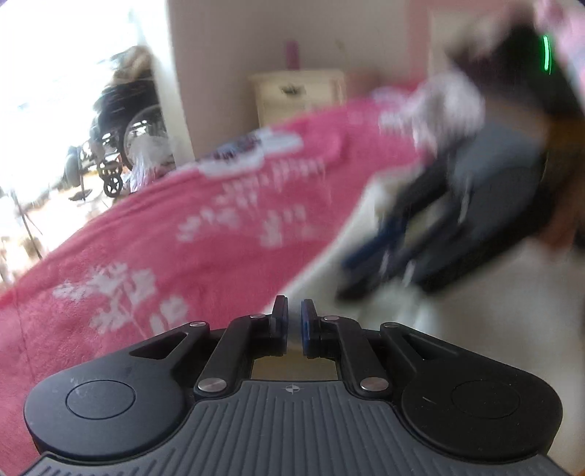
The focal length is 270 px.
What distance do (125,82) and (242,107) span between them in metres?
0.758

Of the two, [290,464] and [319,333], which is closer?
[290,464]

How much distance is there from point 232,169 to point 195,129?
1120mm

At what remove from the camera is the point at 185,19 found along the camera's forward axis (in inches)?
37.21

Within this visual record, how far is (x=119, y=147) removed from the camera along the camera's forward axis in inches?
56.12

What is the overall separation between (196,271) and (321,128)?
0.404 m

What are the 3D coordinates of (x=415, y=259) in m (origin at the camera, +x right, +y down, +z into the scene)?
(0.062, 0.009, 0.129)

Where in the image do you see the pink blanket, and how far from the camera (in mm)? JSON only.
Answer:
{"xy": [165, 238], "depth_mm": 261}

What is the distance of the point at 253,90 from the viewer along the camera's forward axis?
1.312 m

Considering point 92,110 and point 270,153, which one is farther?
point 92,110

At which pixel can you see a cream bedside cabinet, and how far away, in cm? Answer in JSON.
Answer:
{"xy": [298, 92], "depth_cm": 113.9}

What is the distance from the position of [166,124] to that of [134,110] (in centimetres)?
26.9

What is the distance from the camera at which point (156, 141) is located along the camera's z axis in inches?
54.40

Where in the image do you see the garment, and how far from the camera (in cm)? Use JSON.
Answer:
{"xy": [475, 330], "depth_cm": 15.6}

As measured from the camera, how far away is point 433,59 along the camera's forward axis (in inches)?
36.50

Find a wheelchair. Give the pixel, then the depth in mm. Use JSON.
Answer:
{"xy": [121, 147], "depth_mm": 1417}

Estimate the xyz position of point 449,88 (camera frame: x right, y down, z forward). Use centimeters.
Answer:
(30.9, -30.5, 41.8)

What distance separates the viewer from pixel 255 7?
1.096 meters

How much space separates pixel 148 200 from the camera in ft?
1.085

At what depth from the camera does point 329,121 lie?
1.813 ft
